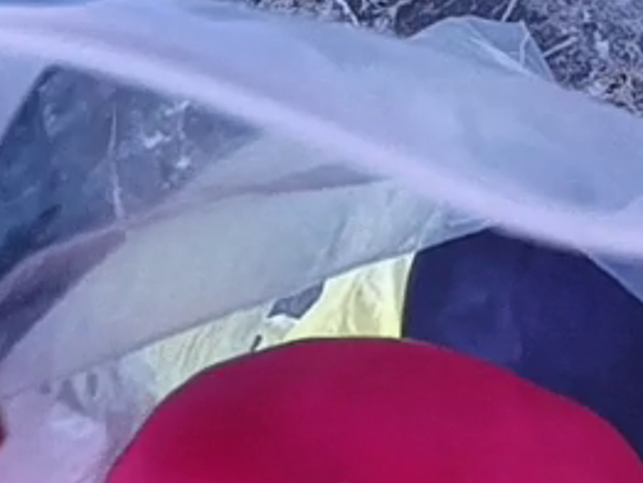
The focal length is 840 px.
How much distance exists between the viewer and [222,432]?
0.276 ft

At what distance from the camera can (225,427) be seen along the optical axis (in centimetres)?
8.4

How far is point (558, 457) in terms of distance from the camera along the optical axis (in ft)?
0.276

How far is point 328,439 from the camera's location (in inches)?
3.27

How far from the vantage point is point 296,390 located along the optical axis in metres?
0.087
